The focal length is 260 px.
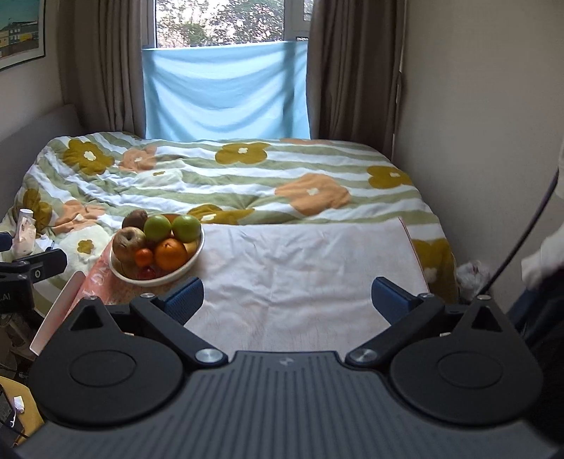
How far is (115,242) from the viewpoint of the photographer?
15.84 inches

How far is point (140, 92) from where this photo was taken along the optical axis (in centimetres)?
139.7

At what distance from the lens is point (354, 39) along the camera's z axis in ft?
3.969

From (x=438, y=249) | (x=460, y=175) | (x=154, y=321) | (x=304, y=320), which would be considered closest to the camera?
(x=154, y=321)

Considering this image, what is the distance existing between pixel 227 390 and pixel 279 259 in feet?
1.427

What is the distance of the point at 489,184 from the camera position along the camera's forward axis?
2.351 ft

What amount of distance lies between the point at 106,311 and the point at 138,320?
1.2cm

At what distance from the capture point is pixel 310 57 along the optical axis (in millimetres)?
1300

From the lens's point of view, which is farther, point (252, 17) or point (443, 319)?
point (252, 17)

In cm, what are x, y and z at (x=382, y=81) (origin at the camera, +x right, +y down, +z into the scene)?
(58.5, -80.8, 133.9)

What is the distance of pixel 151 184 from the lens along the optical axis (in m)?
1.064

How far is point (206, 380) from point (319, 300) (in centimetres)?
37.6

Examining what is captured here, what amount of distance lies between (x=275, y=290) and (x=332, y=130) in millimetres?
1371

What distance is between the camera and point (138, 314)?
0.073 metres

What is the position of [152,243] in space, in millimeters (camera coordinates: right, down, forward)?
(-239, 48, 432)

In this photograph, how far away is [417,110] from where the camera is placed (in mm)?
1174

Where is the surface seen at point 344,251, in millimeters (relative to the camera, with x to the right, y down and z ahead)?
(115, 66, 496)

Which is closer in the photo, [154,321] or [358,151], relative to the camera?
[154,321]

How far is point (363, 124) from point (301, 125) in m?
0.419

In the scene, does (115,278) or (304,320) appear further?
(115,278)

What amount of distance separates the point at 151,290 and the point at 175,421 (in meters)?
0.431

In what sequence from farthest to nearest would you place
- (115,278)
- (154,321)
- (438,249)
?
(438,249)
(115,278)
(154,321)

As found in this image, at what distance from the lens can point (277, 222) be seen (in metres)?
0.871
